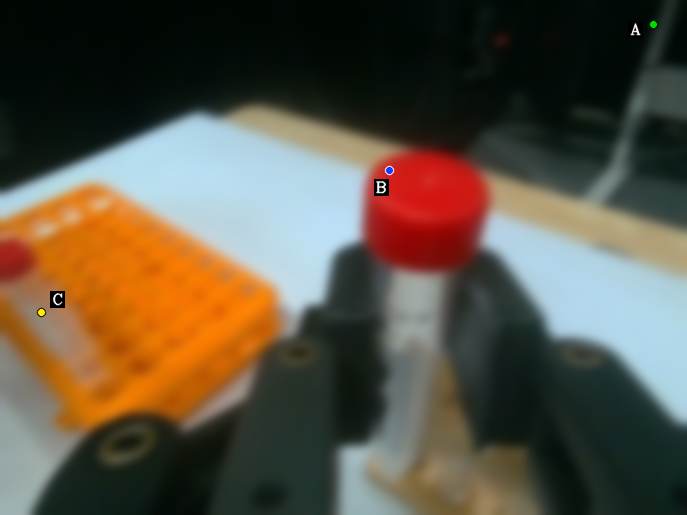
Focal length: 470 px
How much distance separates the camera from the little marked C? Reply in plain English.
About 22.2 centimetres from the camera.

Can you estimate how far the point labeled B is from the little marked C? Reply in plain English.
About 21.6 centimetres, straight-line.

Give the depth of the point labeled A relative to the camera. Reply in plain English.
I'd estimate 167.6 centimetres.

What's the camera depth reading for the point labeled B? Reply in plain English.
The camera is 6.8 centimetres from the point labeled B.

